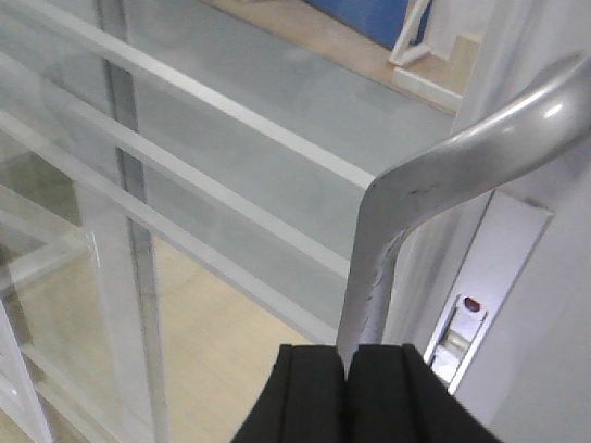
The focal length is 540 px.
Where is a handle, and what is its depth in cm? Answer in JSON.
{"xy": [466, 138], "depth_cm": 19.9}
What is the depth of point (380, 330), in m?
0.279
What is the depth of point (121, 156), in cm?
43.2
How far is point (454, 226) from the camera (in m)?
0.259
